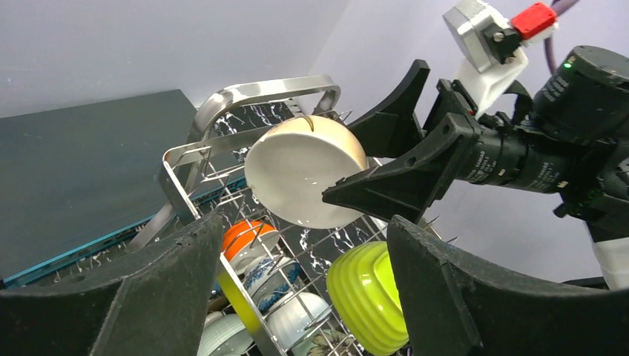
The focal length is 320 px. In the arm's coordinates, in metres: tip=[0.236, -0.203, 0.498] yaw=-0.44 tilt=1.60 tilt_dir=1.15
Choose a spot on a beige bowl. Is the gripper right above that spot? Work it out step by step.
Beige bowl: at (308, 153)
Going straight down, the gripper lands: below the image
Offset right in the image: about 0.031 m
Offset up in the image: about 0.112 m
Image right, in the arm's axes = (cos(yaw), sin(yaw)) = (cos(-0.44), sin(-0.44)) = (0.905, -0.426)
Image up, in the arm's axes = (-sin(yaw), cos(yaw)) = (0.426, 0.905)
Move = offset right * image right + offset up * image up = 0.031 * (0.905, -0.426) + 0.112 * (0.426, 0.905) = (0.076, 0.088) m
Goal = tip + move = (0.236, -0.203) + (0.076, 0.088) = (0.312, -0.115) m
Distance to move = sqrt(0.076^2 + 0.088^2) = 0.116 m
Lined up (within 0.02 m)? 0.116 >= 0.02, so no
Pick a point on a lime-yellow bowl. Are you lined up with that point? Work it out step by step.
Lime-yellow bowl: at (361, 282)
Going straight down, the gripper lands: below the image
Offset right in the image: about 0.119 m
Offset up in the image: about 0.041 m
Image right, in the arm's axes = (cos(yaw), sin(yaw)) = (cos(-0.44), sin(-0.44)) = (0.905, -0.426)
Image up, in the arm's axes = (-sin(yaw), cos(yaw)) = (0.426, 0.905)
Move = offset right * image right + offset up * image up = 0.119 * (0.905, -0.426) + 0.041 * (0.426, 0.905) = (0.125, -0.014) m
Goal = tip + move = (0.236, -0.203) + (0.125, -0.014) = (0.361, -0.217) m
Distance to move = sqrt(0.125^2 + (-0.014)^2) = 0.126 m
Lined up (within 0.02 m)? 0.126 >= 0.02, so no
